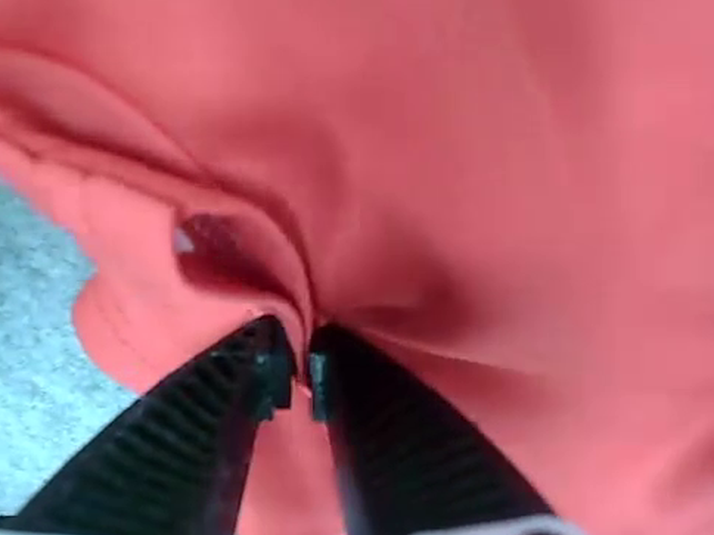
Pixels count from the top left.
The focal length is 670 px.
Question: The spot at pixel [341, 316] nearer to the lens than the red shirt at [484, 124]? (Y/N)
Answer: N

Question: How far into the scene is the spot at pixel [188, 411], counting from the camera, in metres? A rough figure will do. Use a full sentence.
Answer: Looking through the camera, the spot at pixel [188, 411] is about 0.10 metres away.

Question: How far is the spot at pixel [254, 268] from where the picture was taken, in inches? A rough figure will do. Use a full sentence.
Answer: The estimated depth of the spot at pixel [254, 268] from the camera is 5 inches.

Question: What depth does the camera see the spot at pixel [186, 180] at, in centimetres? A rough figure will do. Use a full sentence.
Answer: The estimated depth of the spot at pixel [186, 180] from the camera is 11 centimetres.

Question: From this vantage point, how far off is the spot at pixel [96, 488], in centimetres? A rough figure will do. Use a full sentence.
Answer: From the viewpoint of this photo, the spot at pixel [96, 488] is 9 centimetres away.

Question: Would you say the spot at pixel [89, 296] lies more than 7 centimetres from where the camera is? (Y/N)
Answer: Y

